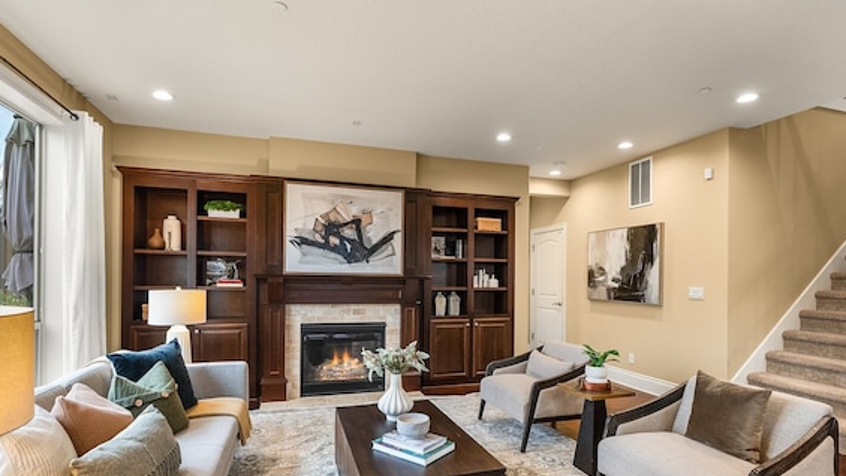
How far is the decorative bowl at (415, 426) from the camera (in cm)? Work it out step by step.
Endpoints: (395, 424), (430, 424)
True size ≈ 18.6 cm
Size in pixels = 430 - 395 = 35 px
Focal length ≈ 440 px
Distance = focal length · true size / size in pixels = 440 · 18.6 / 35 = 233.8 cm
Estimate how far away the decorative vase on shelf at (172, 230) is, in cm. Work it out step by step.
Endpoints: (172, 214), (172, 251)
True size ≈ 38.3 cm
Size in pixels = 251 - 214 = 37 px
Distance = focal length · true size / size in pixels = 440 · 38.3 / 37 = 455.5 cm
